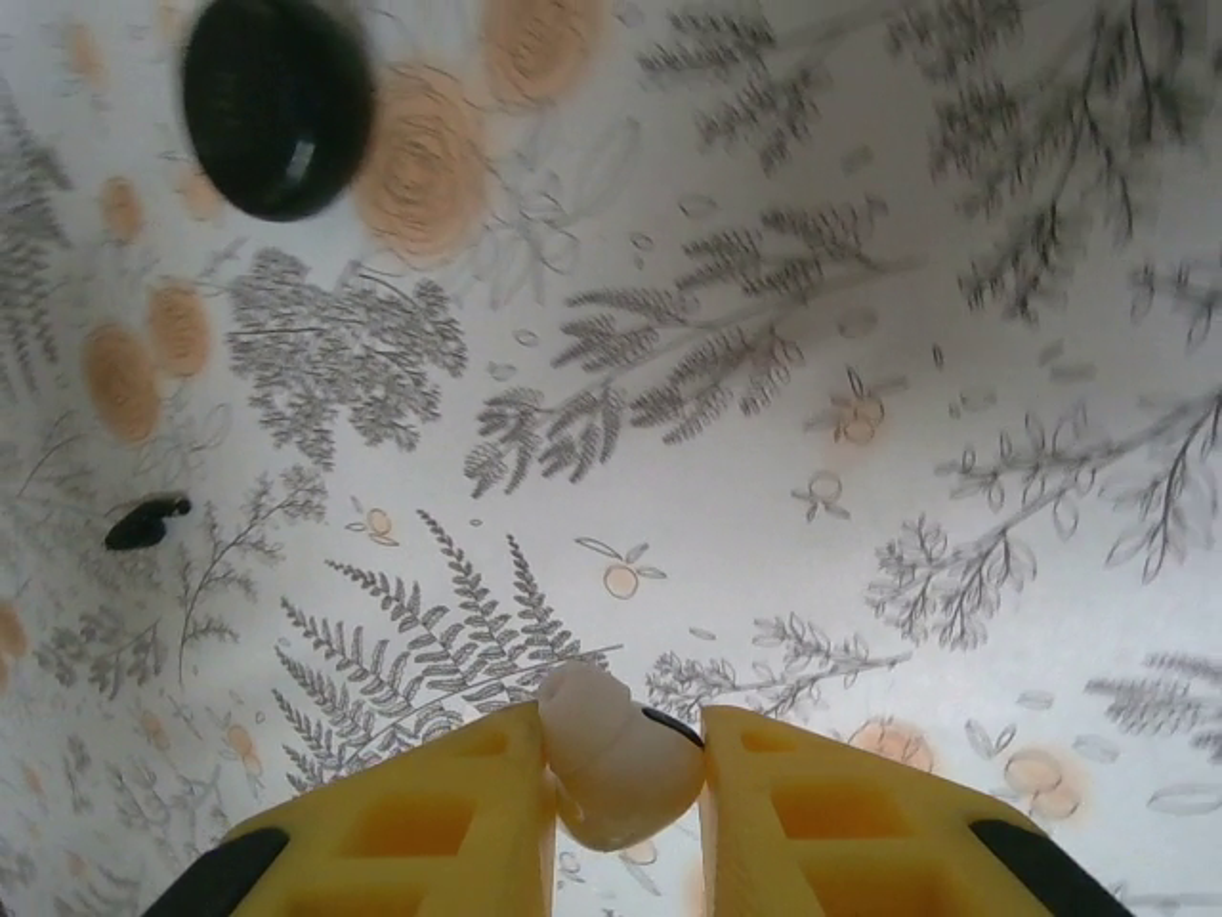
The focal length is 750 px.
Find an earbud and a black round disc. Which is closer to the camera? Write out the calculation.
Earbud: at (625, 763), depth ≈ 8.2 cm
Black round disc: at (277, 81), depth ≈ 15.5 cm
Comparison: 8.2 < 15.5
Closer to the camera: earbud
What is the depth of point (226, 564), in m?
0.241
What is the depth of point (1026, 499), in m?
0.125
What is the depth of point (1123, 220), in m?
0.110
